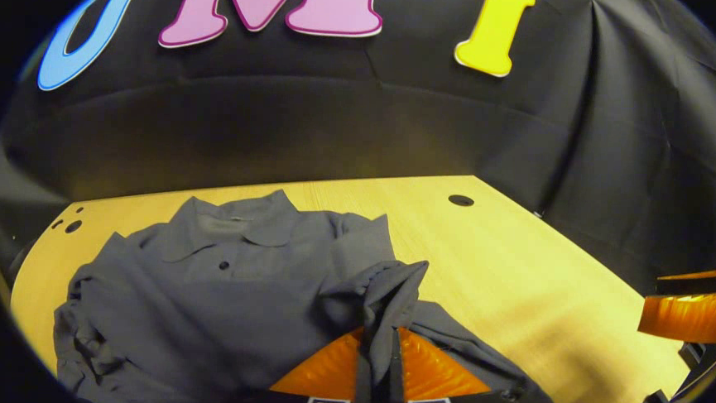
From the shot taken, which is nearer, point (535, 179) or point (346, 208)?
point (346, 208)

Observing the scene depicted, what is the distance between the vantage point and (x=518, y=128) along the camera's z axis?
0.527 metres

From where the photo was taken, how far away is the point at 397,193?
0.497m

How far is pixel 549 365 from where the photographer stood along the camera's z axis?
0.575 feet

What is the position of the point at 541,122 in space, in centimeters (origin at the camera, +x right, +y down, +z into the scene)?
(45.0, -23.4, 51.8)

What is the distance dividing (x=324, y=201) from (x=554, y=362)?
435mm

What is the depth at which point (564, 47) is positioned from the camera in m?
0.388

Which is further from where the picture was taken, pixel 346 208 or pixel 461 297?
pixel 346 208

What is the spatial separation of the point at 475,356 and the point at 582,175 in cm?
57.1

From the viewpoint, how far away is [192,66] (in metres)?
0.307

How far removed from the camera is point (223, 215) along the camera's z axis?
14.41 inches

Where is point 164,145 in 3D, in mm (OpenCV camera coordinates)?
(-359, -121, 383)

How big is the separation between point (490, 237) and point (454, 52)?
1.260 feet

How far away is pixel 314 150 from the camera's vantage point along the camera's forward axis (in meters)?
0.473

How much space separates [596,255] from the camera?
17.57 inches

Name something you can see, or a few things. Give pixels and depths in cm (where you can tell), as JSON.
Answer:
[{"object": "bunched-up gray sleeve", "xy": [386, 290]}, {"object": "gray shirt", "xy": [200, 298], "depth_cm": 22.4}, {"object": "yellow wooden tabletop", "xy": [515, 264], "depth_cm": 33.9}]

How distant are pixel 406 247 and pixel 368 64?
13.12 inches

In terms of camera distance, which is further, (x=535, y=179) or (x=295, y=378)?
(x=535, y=179)
